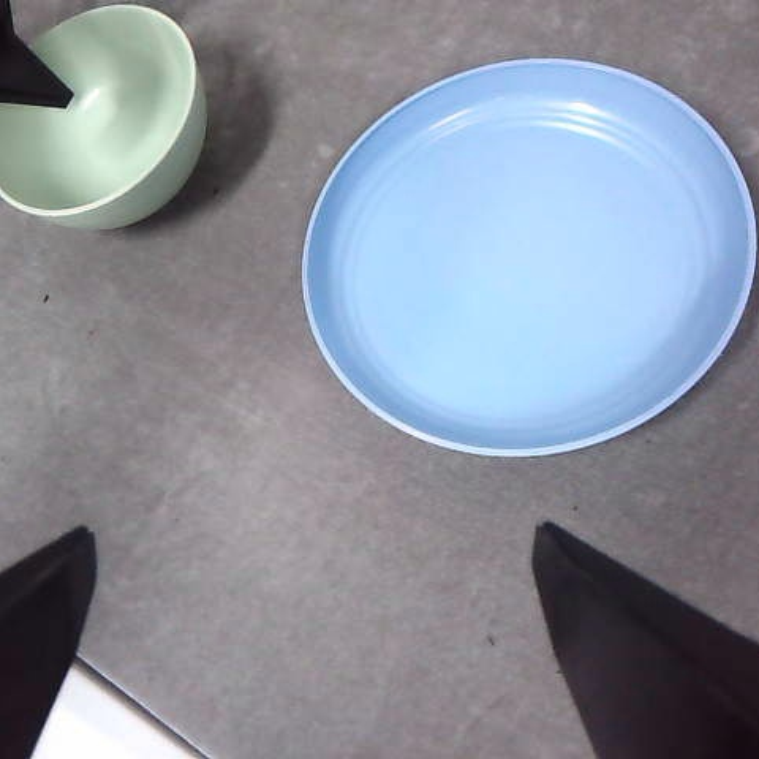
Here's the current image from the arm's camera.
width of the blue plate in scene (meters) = 0.20
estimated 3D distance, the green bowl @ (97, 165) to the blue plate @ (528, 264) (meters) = 0.27
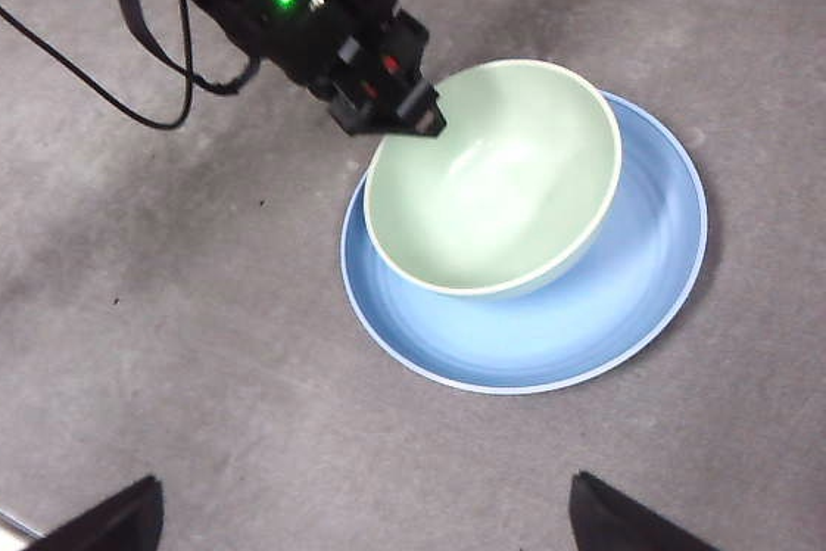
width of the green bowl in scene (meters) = 0.14
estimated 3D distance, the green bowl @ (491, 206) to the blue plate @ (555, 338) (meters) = 0.09
